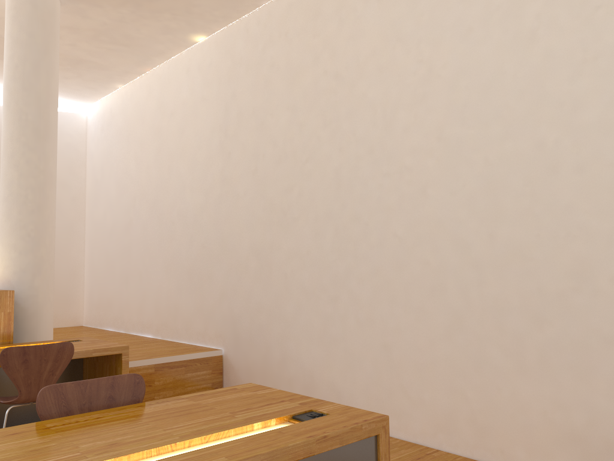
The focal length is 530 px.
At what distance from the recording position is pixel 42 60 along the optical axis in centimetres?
451

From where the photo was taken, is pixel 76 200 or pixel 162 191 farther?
pixel 76 200

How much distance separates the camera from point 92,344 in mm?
3665

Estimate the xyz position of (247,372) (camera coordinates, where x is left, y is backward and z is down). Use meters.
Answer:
(0.52, -4.68, 1.25)

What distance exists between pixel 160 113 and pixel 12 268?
2574mm

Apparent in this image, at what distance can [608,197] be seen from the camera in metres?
2.56

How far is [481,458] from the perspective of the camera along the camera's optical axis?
2.99m

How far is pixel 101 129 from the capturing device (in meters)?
7.51

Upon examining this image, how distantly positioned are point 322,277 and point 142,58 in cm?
365

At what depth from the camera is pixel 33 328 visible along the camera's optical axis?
14.2 ft

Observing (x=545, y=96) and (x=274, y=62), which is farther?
(x=274, y=62)

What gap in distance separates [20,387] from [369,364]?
213cm

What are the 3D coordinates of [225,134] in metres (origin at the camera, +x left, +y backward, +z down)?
(0.79, -5.11, -0.92)

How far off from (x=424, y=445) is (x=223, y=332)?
90.9 inches

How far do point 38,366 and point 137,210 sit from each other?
3709mm

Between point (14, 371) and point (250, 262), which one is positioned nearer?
point (14, 371)

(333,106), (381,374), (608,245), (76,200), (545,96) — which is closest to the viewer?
(608,245)

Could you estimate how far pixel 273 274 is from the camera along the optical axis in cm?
447

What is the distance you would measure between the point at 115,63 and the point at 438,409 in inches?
206

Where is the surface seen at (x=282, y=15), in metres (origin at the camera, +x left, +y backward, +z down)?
(0.21, -4.52, -1.82)

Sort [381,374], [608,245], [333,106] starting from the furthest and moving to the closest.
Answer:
[333,106] > [381,374] > [608,245]

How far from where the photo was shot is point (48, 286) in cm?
445

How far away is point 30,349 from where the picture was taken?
2.96 metres
